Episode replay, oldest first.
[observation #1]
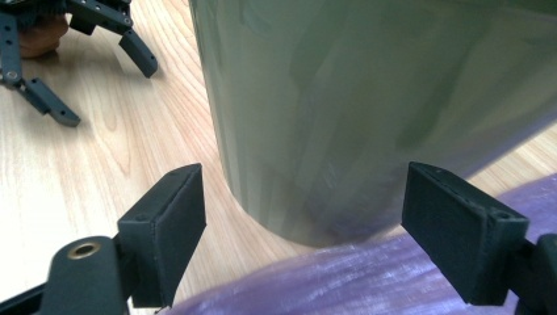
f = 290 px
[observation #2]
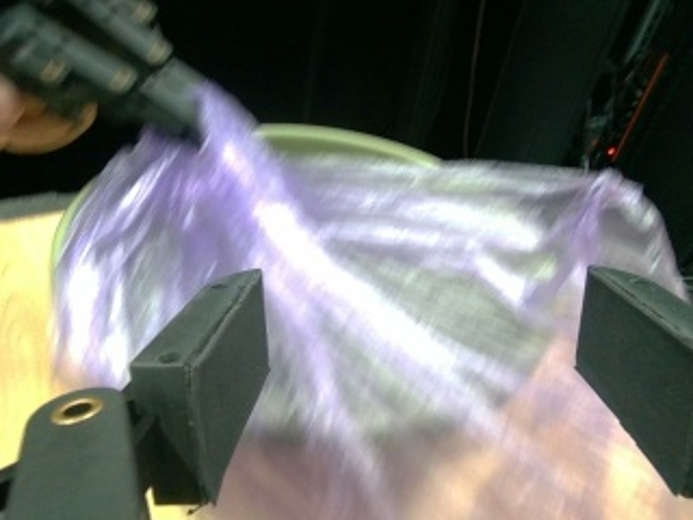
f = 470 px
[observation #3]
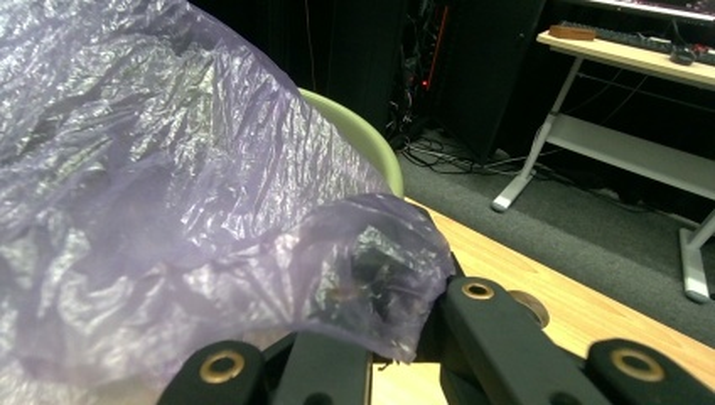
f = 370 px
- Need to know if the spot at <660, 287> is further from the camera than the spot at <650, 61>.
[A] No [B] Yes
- B
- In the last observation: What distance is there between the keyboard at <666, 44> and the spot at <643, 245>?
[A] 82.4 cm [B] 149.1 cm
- A
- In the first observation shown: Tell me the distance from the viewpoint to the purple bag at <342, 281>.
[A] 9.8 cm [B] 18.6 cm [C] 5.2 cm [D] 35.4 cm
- B
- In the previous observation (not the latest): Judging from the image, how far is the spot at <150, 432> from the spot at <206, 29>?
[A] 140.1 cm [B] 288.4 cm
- A
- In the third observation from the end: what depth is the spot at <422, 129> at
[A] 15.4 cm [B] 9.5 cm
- B
